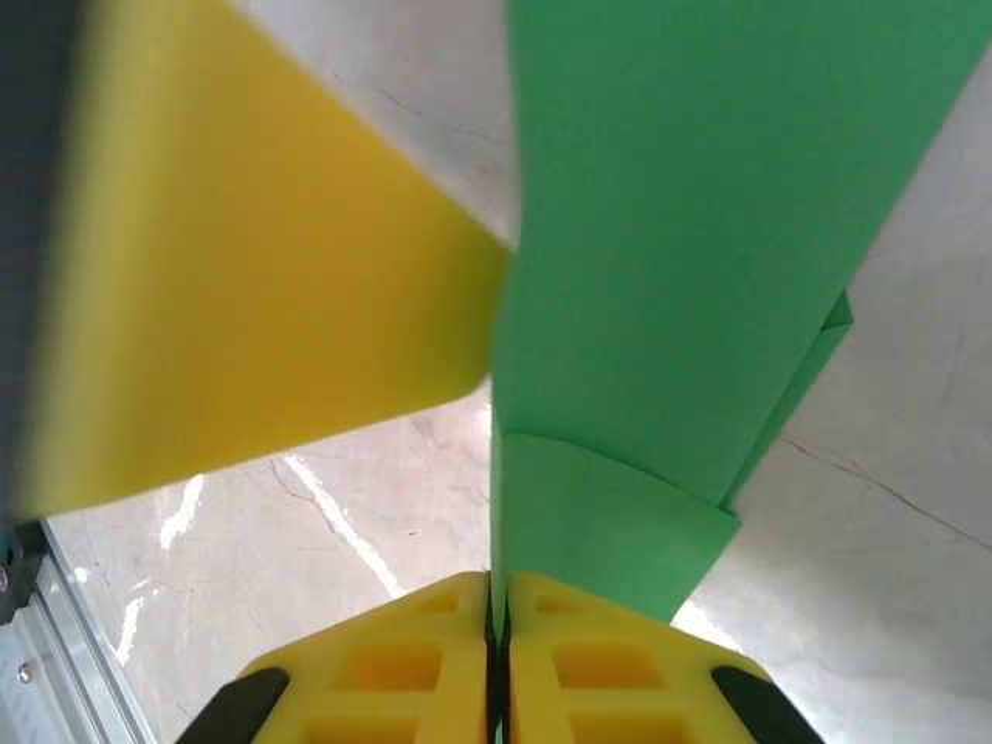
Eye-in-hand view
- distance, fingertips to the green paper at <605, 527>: 0.036 m
